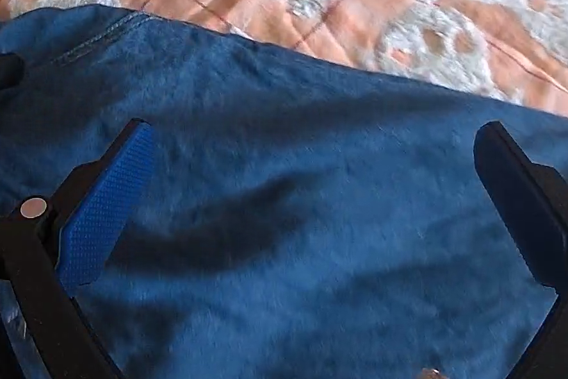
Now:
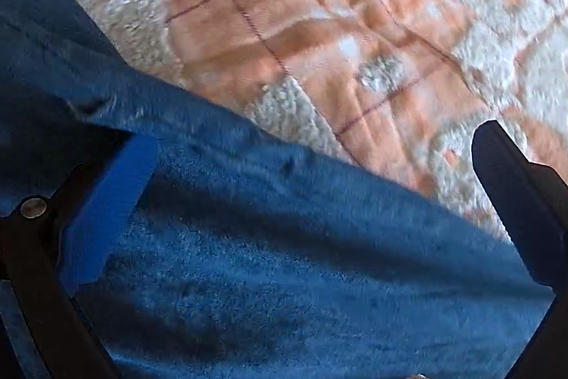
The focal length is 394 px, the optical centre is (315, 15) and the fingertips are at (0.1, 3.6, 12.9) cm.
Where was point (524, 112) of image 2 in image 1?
out of view
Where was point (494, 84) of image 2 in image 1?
out of view
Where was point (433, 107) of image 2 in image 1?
[366, 15]
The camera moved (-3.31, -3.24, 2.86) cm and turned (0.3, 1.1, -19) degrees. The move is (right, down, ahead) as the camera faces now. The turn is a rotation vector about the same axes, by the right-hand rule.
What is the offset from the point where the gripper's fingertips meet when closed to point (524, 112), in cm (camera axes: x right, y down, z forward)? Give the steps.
Match in image 1: out of view, so can't triangulate
Depth by eye ~ 18.2 cm
Right of the camera ~ 11.1 cm
Down from the camera ~ 5.1 cm
Offset = (right, down, depth) - fingertips = (11.1, 5.1, 18.2) - (0.1, 3.6, 12.9) = (11.0, 1.5, 5.3) cm
Between the fingers? no
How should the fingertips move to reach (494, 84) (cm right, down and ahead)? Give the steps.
Match in image 1: out of view, so can't triangulate
Depth by eye ~ 18.9 cm
Right of the camera ~ 9.4 cm
Down from the camera ~ 3.6 cm
Offset = (right, down, depth) - fingertips = (9.4, 3.6, 18.9) - (0.1, 3.6, 12.9) = (9.3, 0.0, 6.0) cm
Between the fingers? no
